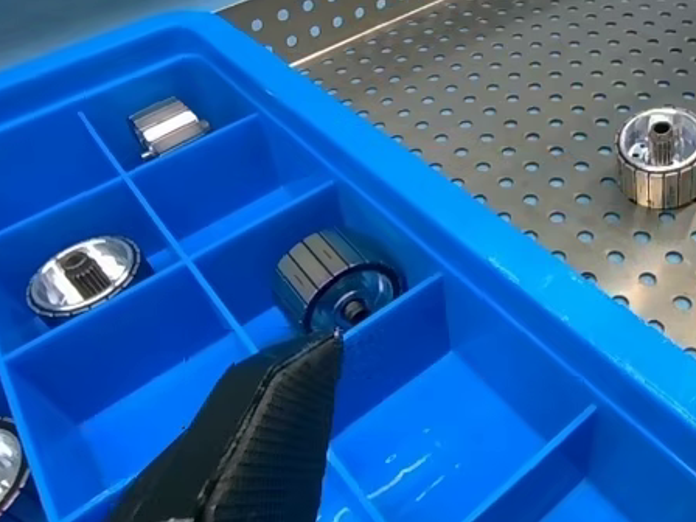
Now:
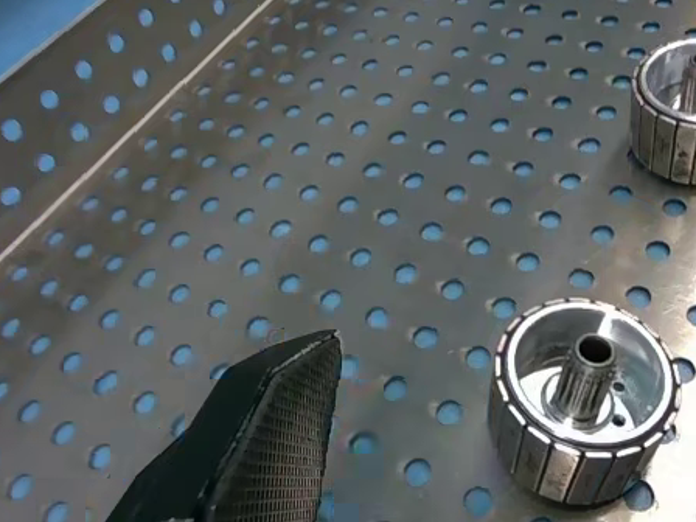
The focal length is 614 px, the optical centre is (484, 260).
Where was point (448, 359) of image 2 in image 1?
[623, 94]
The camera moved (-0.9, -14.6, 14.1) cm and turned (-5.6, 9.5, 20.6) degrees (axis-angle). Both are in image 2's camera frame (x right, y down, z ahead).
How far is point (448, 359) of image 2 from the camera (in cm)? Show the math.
Match in image 1: (623, 94)
Lens distortion: small
Without the rotation = (623, 94) rotated by (5.6, -9.5, -20.6) degrees = (445, 11)
Shift in y = 11 - 359 = -348 px
Pixels from centre = 11 - 260 = -249 px
Depth = (focal length × move down - pixels from centre × move ahead) / shift = (614 × (-14.6) - (-249) × 14.1) / (-348) = (-8964.4 - (-3510.9)) / (-348) = -5453.5 / (-348) = 15.7 cm
